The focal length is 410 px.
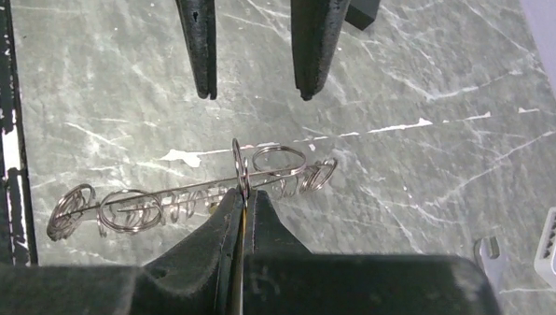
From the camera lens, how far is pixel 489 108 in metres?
0.552

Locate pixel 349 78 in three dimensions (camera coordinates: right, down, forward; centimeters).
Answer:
(8.0, -8.9, 46.0)

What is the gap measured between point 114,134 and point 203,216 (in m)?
0.103

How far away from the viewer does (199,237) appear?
0.095 metres

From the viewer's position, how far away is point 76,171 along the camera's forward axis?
1.039ft

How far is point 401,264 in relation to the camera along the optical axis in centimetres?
3.4

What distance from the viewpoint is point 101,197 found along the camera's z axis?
0.321 meters

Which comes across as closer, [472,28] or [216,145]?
[216,145]

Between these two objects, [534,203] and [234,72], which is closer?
[234,72]

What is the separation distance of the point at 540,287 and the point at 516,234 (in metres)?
0.070

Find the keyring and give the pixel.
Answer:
(243, 176)

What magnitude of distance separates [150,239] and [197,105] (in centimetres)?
12.7

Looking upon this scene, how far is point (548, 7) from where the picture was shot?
0.621 metres

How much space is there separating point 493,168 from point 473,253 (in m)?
0.121

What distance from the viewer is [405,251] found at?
43.7 cm

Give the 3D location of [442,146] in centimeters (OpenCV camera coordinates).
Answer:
(20.0, -1.4, 49.7)

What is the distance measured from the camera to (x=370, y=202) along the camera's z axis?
17.03 inches
